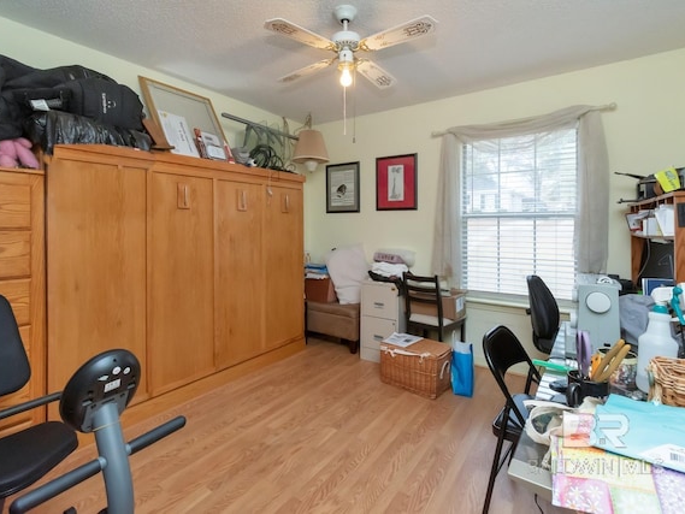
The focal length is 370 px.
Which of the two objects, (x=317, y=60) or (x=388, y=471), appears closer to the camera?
(x=388, y=471)

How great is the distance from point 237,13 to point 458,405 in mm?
2903

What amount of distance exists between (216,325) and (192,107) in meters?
1.84

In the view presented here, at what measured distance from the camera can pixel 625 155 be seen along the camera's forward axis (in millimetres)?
2830

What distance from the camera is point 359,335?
3676 mm

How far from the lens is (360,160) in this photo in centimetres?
408

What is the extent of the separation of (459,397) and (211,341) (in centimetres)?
193

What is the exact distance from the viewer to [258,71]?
2.90 meters

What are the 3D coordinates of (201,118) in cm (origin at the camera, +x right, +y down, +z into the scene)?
(-122, -119, 316)

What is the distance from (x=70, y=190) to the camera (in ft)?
6.58

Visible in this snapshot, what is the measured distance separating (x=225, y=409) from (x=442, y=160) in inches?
110

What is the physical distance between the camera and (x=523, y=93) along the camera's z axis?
317 centimetres

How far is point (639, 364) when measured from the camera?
112 cm

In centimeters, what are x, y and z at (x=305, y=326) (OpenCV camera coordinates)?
(-40, 74, 393)

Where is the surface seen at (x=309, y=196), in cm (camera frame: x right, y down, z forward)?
(-40, -73, 449)

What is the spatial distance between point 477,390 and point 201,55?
3258 millimetres

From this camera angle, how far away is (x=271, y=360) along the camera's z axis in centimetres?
337

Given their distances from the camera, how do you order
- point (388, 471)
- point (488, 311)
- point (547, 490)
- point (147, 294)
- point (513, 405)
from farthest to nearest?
point (488, 311)
point (147, 294)
point (388, 471)
point (513, 405)
point (547, 490)

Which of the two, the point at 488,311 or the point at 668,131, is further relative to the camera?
the point at 488,311

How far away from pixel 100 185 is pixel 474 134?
2.93 meters

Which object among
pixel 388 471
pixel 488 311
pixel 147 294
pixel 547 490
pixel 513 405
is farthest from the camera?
pixel 488 311

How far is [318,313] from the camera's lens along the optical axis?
153 inches

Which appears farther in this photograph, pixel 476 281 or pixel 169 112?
pixel 476 281
